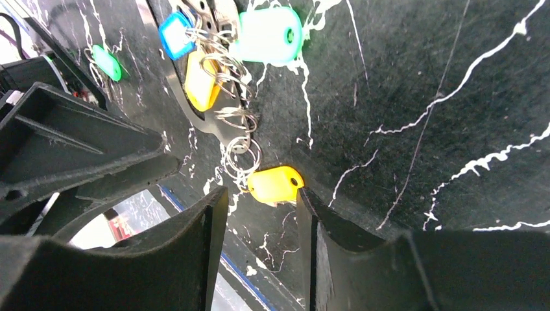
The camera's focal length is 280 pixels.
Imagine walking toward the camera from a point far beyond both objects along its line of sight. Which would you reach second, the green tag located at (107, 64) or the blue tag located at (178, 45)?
the blue tag
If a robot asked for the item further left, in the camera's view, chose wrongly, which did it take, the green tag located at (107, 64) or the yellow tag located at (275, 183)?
the yellow tag
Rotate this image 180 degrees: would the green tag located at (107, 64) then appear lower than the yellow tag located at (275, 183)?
yes
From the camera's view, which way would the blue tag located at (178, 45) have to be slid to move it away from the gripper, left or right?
left
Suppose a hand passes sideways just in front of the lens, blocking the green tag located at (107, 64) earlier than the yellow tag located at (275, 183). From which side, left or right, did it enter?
left
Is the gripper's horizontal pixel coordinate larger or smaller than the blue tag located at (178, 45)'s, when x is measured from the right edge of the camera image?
smaller
